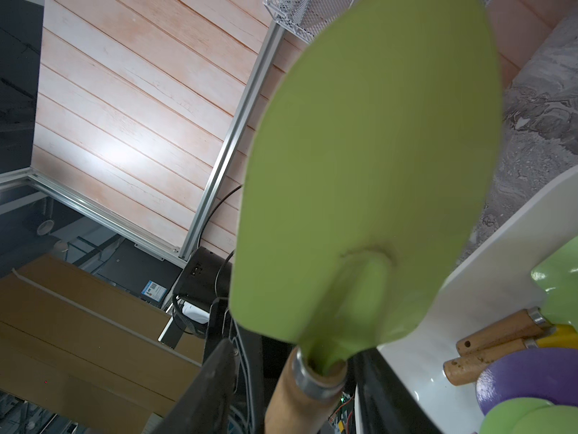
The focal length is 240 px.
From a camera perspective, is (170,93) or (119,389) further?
(119,389)

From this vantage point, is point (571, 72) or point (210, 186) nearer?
point (571, 72)

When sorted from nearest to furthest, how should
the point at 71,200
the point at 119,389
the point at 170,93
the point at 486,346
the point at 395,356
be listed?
the point at 486,346 < the point at 395,356 < the point at 170,93 < the point at 71,200 < the point at 119,389

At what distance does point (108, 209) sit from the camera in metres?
0.730

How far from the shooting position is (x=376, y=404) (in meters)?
0.071

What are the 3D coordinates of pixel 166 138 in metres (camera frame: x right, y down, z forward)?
(-0.310, -0.186, 0.626)

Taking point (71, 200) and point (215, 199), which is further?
point (71, 200)

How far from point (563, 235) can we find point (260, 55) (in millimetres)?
543

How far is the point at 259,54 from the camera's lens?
511 mm

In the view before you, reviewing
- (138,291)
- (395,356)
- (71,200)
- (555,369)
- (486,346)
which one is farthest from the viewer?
(138,291)

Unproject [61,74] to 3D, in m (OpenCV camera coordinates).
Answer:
(-0.557, -0.325, 0.608)

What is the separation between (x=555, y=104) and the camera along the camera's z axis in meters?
0.308

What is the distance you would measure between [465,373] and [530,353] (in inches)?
2.38

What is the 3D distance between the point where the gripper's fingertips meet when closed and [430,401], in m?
0.296

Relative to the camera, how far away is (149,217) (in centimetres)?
72.1

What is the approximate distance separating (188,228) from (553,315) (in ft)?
2.398

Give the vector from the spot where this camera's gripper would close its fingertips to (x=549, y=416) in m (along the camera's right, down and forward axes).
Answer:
(0.194, 0.091, 0.083)

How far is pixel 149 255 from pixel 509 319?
3.022 feet

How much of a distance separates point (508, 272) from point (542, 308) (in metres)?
0.036

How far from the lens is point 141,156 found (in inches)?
25.73

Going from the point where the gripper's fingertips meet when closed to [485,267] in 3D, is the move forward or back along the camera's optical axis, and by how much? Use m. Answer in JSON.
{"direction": "forward", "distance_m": 0.143}

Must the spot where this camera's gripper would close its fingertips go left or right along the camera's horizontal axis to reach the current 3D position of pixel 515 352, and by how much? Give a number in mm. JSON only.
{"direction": "right", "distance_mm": 197}

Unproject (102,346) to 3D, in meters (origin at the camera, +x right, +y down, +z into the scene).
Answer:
(-1.473, 0.956, 1.978)

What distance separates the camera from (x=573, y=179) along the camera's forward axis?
0.190 meters

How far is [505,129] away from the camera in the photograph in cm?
36.9

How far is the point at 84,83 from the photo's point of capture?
607 mm

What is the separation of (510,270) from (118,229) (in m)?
0.875
